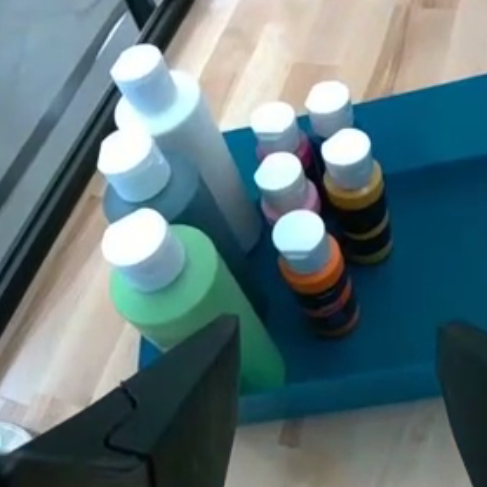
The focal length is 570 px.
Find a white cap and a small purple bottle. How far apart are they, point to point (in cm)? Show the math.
White cap: at (141, 247), depth ≈ 21.4 cm
Small purple bottle: at (289, 193), depth ≈ 30.1 cm
Gap across the image ≈ 6.3 cm
Depth gap = 30.1 - 21.4 = 8.7 cm
Straight-line distance = sqrt(gap across the image^2 + depth gap^2) = sqrt(6.3^2 + 8.7^2) = 10.7 cm
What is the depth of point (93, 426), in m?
0.065
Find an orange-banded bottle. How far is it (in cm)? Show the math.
Pixel: (312, 263)
Opposite edges: (291, 286), (343, 260)
Span in pixels = sqrt((343 - 291)^2 + (286 - 260)^2) = 58 px
True span ≈ 3.0 cm
Distance from the camera = focal length * true span / span in pixels = 570 * 3.0 / 58 = 29.5 cm
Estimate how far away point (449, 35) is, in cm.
48.0
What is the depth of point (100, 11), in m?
2.250
